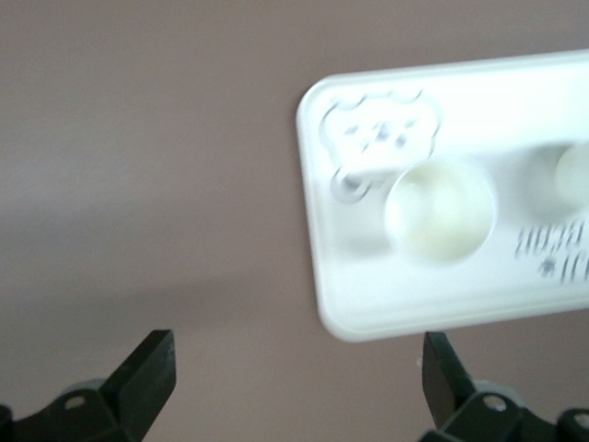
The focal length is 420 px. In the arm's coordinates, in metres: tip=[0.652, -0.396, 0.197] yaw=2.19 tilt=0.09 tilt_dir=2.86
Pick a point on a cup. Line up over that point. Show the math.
Cup: at (442, 201)
Spot straight below the gripper: (297, 259)
Gap right in the image ≈ 0.127 m
Gap up in the image ≈ 0.048 m
Image right, in the arm's axes = (cos(yaw), sin(yaw)) = (cos(2.19), sin(2.19)) = (-0.580, 0.814)
Image up, in the arm's axes = (-sin(yaw), cos(yaw)) = (-0.814, -0.580)
Move = gap right · image right + gap up · image up = 0.127 · (-0.580, 0.814) + 0.048 · (-0.814, -0.580) = (-0.113, 0.076) m
Target = tip + move = (0.652, -0.396) + (-0.113, 0.076) = (0.539, -0.320) m
Distance to move = √((-0.113)² + 0.076²) = 0.136 m
Lined up before moving (within 0.02 m)? 0.136 ≥ 0.02, so no
